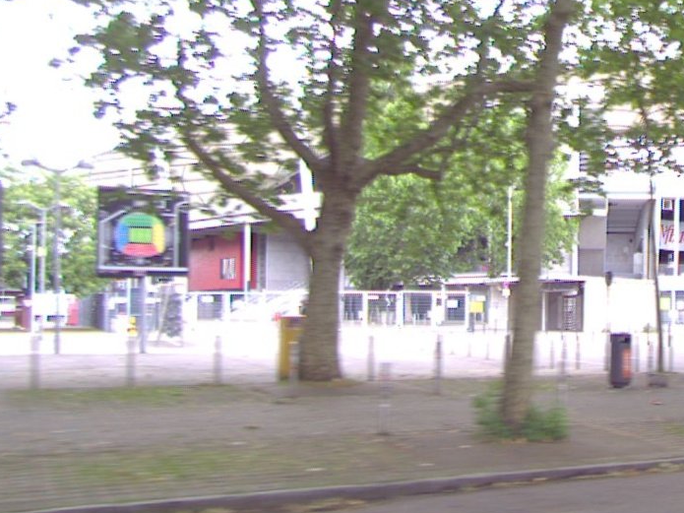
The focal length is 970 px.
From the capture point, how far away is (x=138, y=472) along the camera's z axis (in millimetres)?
9775

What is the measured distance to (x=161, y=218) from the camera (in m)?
34.5

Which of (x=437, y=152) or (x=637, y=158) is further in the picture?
(x=637, y=158)

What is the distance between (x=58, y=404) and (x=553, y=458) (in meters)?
8.14

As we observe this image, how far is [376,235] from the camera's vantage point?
268 ft

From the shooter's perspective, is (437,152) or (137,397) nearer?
(137,397)

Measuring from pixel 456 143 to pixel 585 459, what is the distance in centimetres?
1163

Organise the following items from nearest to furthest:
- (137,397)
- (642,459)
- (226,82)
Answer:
(642,459)
(137,397)
(226,82)

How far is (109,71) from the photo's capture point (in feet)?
85.3

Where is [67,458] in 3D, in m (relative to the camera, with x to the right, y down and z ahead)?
(-2.67, 1.97, 10.58)

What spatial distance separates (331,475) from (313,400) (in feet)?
20.1

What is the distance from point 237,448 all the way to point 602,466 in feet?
13.3

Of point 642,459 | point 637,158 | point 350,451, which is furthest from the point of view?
point 637,158

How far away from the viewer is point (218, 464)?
10.3 m

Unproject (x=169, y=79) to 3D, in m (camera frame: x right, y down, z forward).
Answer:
(-3.51, -3.61, 22.37)

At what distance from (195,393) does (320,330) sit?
2.60 m

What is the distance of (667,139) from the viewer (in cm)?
2354

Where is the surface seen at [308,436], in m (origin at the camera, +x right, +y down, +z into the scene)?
(-0.37, 2.08, 11.99)

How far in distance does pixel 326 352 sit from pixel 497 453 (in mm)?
7933

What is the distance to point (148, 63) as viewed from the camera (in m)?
21.9

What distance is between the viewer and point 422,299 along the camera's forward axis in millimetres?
63662

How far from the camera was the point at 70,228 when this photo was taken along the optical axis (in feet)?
237

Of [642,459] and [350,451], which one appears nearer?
[642,459]
